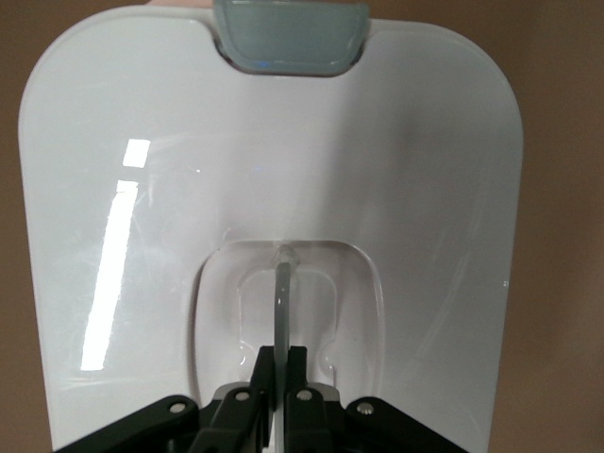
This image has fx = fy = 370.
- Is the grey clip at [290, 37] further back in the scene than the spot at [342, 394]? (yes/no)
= no
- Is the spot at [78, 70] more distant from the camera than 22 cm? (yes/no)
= no
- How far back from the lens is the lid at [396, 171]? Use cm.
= 17.5
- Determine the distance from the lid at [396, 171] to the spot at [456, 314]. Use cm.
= 8.3
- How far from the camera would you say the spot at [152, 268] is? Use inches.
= 7.0
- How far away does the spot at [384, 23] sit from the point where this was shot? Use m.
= 0.158
